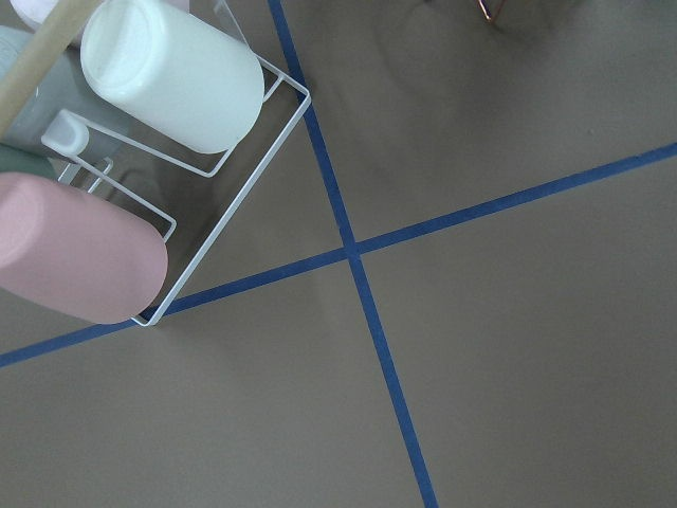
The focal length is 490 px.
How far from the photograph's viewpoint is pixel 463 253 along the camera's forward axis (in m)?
0.39

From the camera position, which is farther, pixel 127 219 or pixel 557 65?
pixel 557 65

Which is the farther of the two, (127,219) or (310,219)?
(310,219)

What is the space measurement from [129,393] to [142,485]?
7.3 cm

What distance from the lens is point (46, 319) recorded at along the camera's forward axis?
1.327 ft

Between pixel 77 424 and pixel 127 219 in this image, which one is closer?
pixel 127 219

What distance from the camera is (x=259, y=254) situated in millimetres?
396

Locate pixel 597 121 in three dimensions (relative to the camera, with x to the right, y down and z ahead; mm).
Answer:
(202, -106, 385)

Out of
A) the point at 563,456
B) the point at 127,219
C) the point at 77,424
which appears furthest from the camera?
the point at 77,424

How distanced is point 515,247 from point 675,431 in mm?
180

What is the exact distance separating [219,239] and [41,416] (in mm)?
204

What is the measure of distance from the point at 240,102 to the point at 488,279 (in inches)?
8.85

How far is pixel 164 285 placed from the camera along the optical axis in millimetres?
399

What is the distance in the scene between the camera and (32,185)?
9.74 inches

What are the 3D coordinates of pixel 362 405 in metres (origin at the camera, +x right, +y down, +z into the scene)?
(0.018, 0.116, 0.383)

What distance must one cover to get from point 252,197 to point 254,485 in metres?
0.23

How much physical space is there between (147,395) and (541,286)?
1.057ft

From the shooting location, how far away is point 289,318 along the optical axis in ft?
1.28

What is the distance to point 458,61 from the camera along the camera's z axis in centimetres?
39.5

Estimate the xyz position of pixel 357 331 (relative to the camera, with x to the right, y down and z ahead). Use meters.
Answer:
(0.014, 0.059, 0.387)

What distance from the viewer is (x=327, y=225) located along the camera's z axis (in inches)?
15.51

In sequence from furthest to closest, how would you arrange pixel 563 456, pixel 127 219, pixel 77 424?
pixel 77 424, pixel 563 456, pixel 127 219

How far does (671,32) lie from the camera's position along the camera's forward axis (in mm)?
385
